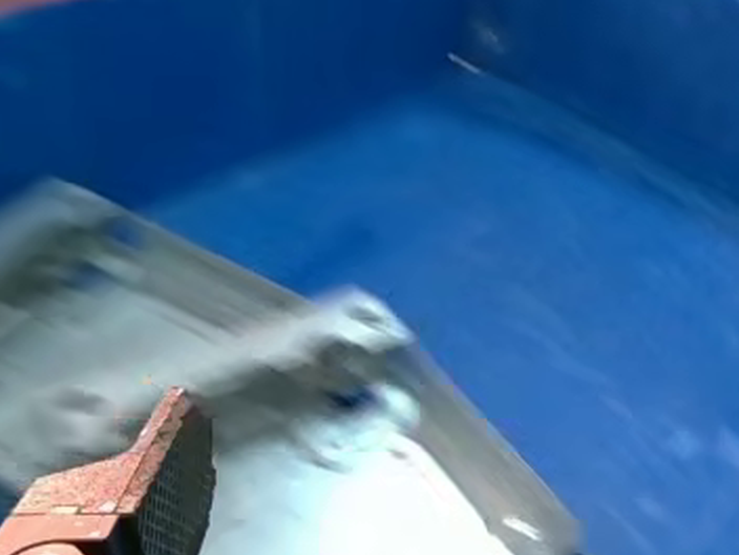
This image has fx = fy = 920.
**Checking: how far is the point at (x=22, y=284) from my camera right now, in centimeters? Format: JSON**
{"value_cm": 32.7}

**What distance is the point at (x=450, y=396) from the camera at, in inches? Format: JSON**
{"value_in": 12.4}

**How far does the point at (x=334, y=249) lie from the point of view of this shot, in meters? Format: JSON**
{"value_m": 0.373}

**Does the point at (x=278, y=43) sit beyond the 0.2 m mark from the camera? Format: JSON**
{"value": true}

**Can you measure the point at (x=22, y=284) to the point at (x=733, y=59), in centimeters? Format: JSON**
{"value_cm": 31.1}

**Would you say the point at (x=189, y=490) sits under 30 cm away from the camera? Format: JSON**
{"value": true}

